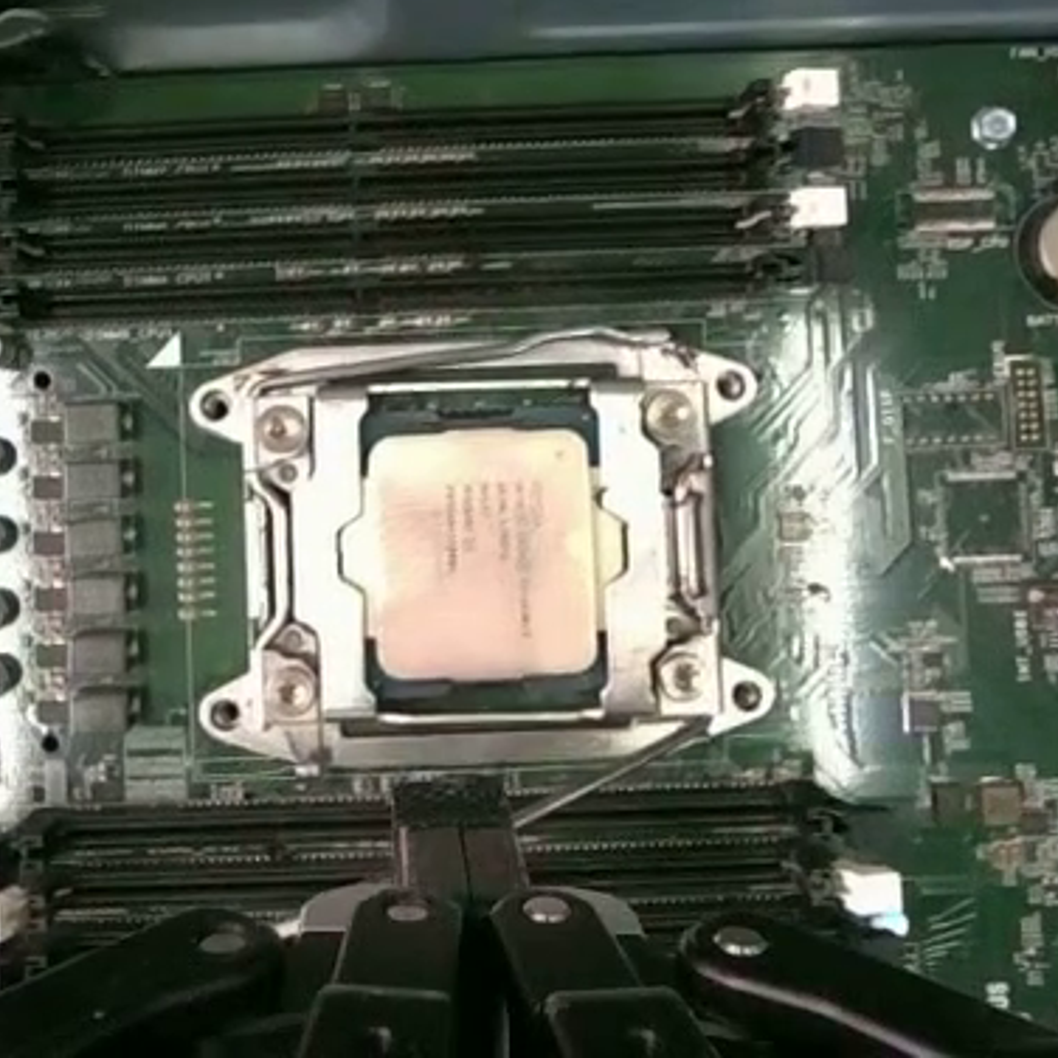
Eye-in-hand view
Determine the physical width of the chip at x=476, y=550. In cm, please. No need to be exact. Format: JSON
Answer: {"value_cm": 4}
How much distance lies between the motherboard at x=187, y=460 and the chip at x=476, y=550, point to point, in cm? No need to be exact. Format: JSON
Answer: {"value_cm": 6}
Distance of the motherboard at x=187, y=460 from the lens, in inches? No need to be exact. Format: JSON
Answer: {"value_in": 8}
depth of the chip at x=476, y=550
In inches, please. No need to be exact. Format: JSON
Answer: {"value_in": 8}
